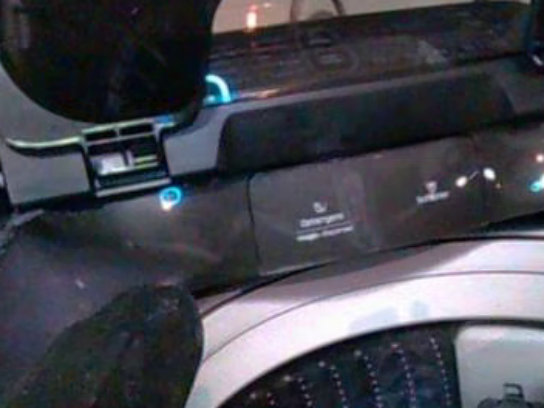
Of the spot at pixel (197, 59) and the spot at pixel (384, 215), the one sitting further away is the spot at pixel (384, 215).
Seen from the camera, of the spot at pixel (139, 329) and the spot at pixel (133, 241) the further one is the spot at pixel (133, 241).
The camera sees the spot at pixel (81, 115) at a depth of 41.0 centimeters.
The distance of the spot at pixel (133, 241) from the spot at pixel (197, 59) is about 12.5 centimeters.
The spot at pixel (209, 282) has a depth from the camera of 45.4 centimeters.
